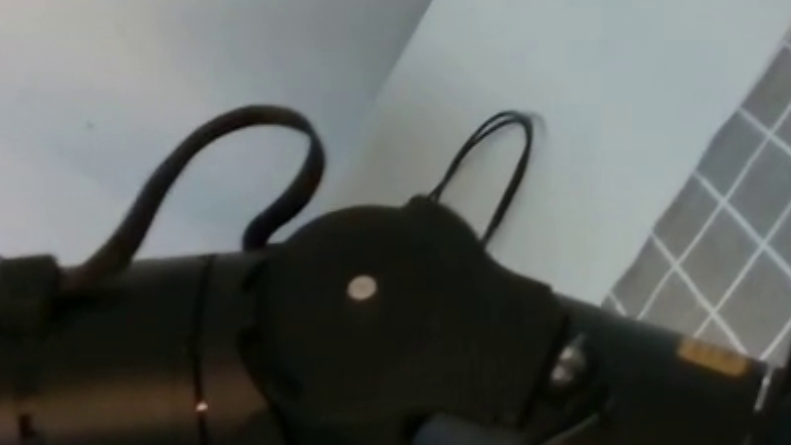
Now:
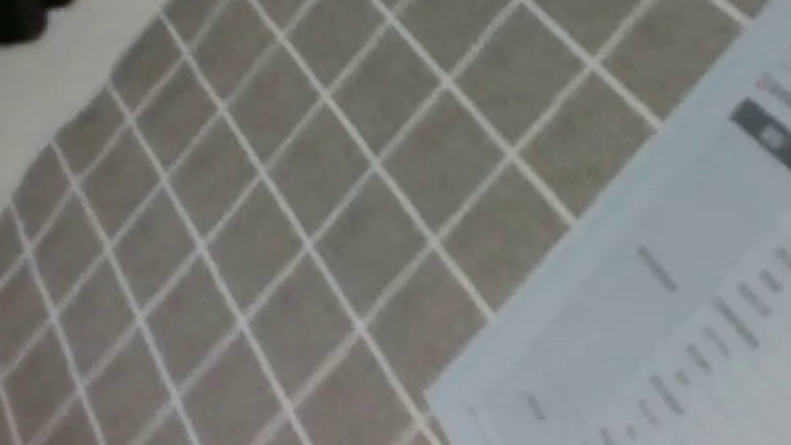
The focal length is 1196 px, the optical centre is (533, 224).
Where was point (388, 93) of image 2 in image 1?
out of view
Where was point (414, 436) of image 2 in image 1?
out of view
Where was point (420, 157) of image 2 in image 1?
out of view
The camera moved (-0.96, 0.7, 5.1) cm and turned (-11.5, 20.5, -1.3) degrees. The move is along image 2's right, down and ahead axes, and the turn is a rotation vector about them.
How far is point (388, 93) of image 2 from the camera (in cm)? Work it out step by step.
Match in image 1: out of view, so can't triangulate
Depth by eye ≈ 44.2 cm
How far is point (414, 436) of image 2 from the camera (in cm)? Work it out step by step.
Match in image 1: out of view, so can't triangulate
Depth by eye ≈ 37.8 cm
